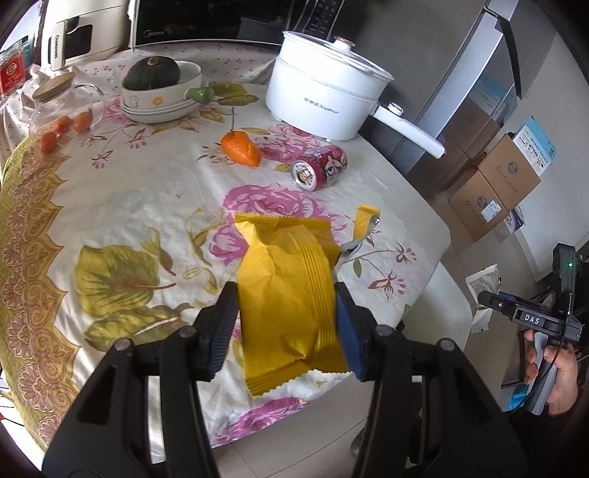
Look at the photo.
Which side of the yellow wrapper, right or left from the camera's view, can a gripper come in from sideways with no risk of bumping the dark green squash? Answer: right
If this photo were cut into a left photo and a right photo, which one, right or left, would the dark green squash mostly be missing from? Answer: right
Ranked by vertical place in the image, with rank 1 nearest the top edge, which of the yellow wrapper or the orange peel has the lower-numbered rank? Answer: the orange peel
